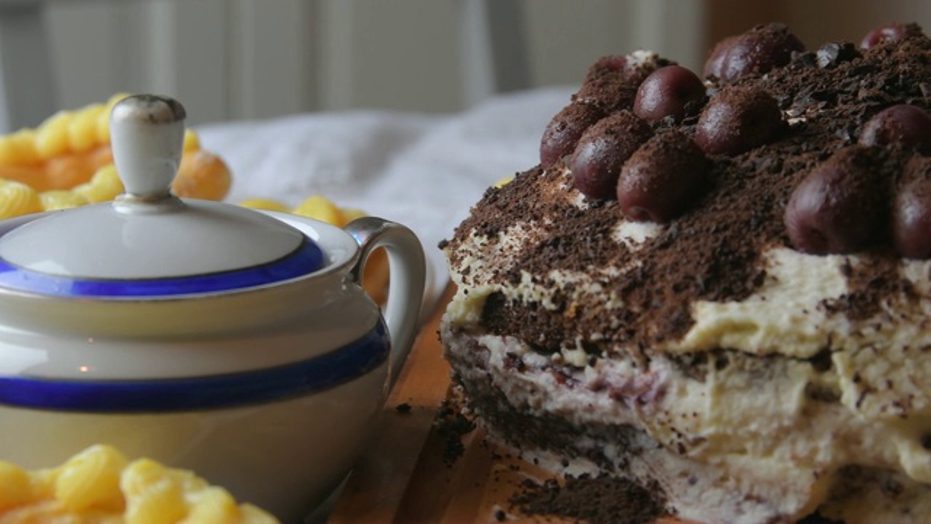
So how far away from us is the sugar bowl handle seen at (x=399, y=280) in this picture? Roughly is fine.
49 cm
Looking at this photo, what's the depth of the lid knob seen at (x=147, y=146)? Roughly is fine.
42 cm
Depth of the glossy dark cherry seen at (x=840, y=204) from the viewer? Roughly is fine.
41 cm
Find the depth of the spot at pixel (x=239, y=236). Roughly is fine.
43 cm
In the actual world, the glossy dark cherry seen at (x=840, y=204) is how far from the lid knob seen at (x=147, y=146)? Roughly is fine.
15 cm
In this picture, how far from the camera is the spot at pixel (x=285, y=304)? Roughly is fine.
42 cm
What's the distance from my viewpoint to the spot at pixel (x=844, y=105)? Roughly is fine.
46 cm
